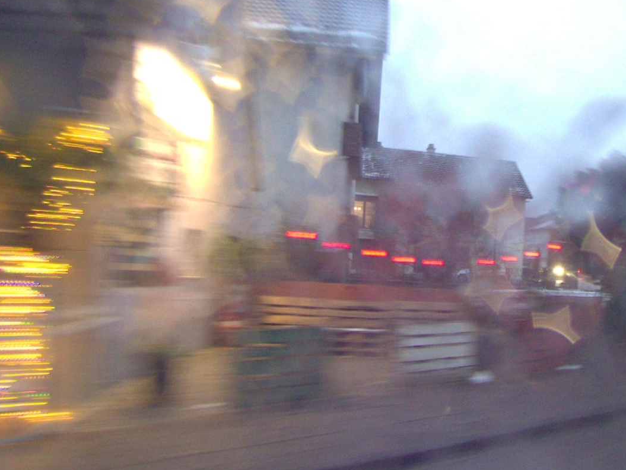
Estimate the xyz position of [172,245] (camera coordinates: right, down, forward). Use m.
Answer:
(-1.91, 0.15, 8.70)

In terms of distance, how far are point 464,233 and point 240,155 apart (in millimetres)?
6373

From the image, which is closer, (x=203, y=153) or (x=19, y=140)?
(x=19, y=140)

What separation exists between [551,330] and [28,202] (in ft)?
24.0

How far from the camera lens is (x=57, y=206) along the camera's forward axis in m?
5.65

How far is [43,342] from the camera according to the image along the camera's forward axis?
5487 mm

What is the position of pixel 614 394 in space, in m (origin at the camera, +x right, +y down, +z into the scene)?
(3.95, 2.00, 7.05)

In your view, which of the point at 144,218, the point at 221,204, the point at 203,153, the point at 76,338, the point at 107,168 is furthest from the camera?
the point at 221,204

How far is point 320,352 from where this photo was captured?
6951 millimetres

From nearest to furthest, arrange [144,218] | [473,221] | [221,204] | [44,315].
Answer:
[44,315]
[144,218]
[221,204]
[473,221]

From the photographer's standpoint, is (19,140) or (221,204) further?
(221,204)

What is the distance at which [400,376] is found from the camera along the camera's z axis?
295 inches

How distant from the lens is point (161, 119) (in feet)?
26.9

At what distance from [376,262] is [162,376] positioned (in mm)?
9907

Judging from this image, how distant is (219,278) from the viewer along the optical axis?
435 inches

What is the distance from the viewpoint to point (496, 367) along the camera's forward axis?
8.57 metres

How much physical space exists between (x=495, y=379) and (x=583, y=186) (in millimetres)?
4874

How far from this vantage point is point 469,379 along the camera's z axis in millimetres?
7803

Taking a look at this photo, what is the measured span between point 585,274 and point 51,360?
33.3 ft

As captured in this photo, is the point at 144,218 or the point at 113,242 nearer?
the point at 113,242

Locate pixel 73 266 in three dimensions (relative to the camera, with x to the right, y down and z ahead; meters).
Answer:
(-2.45, 0.33, 6.66)

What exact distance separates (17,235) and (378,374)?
4552mm

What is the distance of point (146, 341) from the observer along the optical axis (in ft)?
22.0
